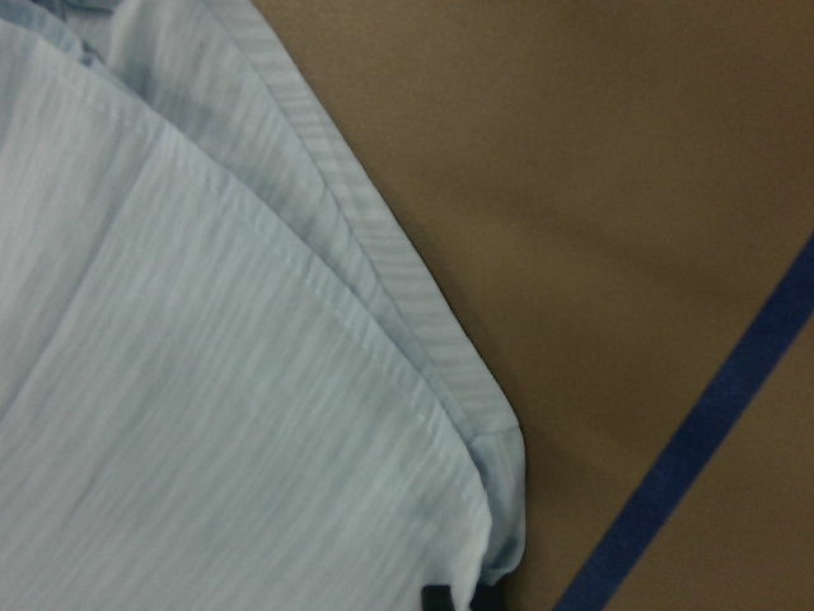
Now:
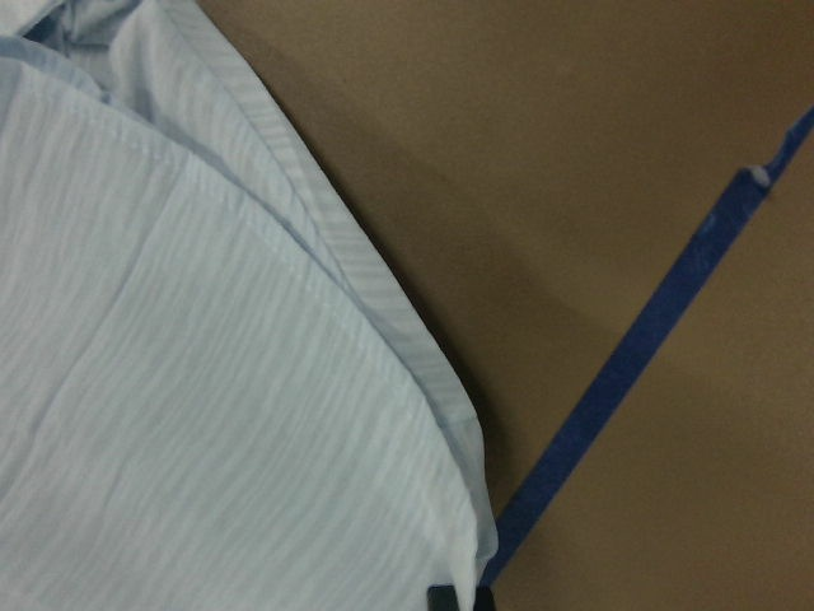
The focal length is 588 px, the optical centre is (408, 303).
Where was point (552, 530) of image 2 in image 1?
[691, 515]
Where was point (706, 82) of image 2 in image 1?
out of view
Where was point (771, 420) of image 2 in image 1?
out of view
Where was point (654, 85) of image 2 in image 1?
out of view
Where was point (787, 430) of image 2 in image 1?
out of view
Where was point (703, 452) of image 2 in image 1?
out of view
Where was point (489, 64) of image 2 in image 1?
out of view
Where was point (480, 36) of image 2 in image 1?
out of view
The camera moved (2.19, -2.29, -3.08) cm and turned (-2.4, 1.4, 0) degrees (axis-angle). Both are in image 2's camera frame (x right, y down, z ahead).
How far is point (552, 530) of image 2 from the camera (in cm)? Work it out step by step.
In image 1: (691, 515)
Lens distortion: small
Corrected for the turn = (691, 515) rotated by (2.4, -1.4, 0) degrees = (670, 485)
Parallax in x = 670 - 552 = 118 px
Pixels from centre = 670 - 408 = 262 px
Depth = (focal length * move right - pixels from centre * move ahead) / parallax = (588 * 2.19 - 262 * (-3.08)) / 118 = (1287.72 - (-806.96)) / 118 = 2094.68 / 118 = 17.8 cm
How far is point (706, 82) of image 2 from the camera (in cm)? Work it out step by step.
In image 1: out of view, so can't triangulate
Estimated depth ≈ 16.0 cm
